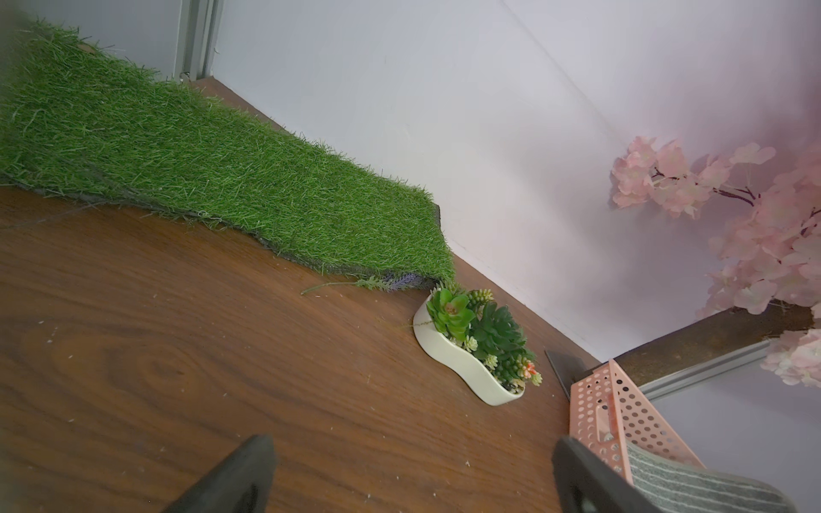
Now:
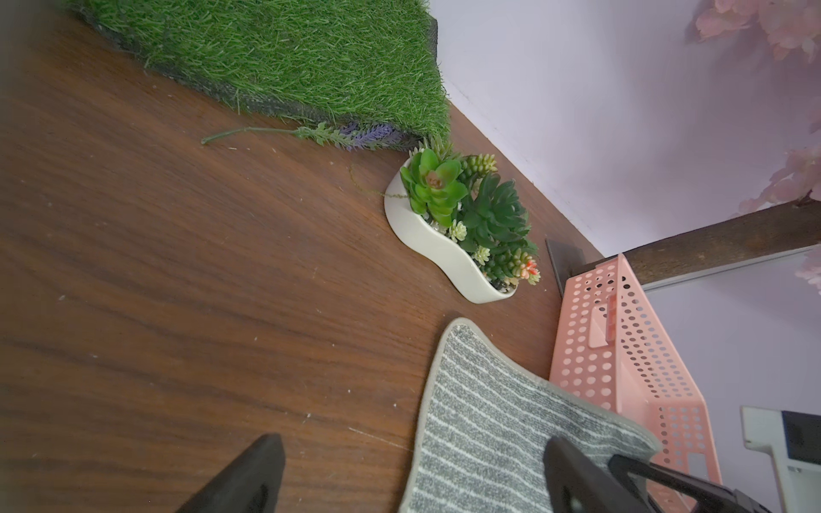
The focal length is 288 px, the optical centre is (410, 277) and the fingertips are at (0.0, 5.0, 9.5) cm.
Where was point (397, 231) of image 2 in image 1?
[424, 347]
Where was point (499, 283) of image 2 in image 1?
[508, 384]
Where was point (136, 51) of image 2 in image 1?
[275, 248]
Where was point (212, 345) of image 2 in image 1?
[305, 432]
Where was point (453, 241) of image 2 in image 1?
[468, 352]
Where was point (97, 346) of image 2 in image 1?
[240, 429]
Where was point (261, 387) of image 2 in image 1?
[336, 468]
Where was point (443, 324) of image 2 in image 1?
[466, 423]
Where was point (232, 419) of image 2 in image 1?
[317, 493]
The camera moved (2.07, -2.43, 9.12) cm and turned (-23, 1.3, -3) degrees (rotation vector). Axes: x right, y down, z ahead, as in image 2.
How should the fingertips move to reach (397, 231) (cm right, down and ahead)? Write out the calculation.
In image 1: (424, 347)
Lens distortion: small
Corrected for the turn = (424, 347) rotated by (23, -1.3, 3) degrees = (417, 230)
Disparity in x = 417 − 397 = 20 px
Pixels from centre = 417 − 410 = 7 px
Depth = (focal length × move right − pixels from centre × move ahead) / disparity = (288 × 2.07 − 7 × 9.12) / 20 = (596.16 − 63.84) / 20 = 532.32 / 20 = 26.6 cm
Right of the camera ≈ -1.2 cm
Down from the camera ≈ -4.0 cm
Offset = (right, down, depth) − fingertips = (-1.2, -4.0, 26.6) − (0.0, 5.0, 9.5) = (-1.2, -9.0, 17.1) cm
Between the fingers? no
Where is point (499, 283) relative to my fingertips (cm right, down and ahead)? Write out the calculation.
In image 1: (508, 384)
Lens distortion: small, but non-square pixels can throw off triangulation
Estimated depth ≈ 27.8 cm
Right of the camera = (x − centre x) × depth / focal length = (499 − 410) × 27.8 / 288 = 8.6 cm
Down from the camera = (y − centre y) × depth / focal length = (283 − 277) × 27.8 / 288 = 0.6 cm
Offset = (right, down, depth) − fingertips = (8.6, 0.6, 27.8) − (0.0, 5.0, 9.5) = (8.6, -4.4, 18.3) cm
Between the fingers? no
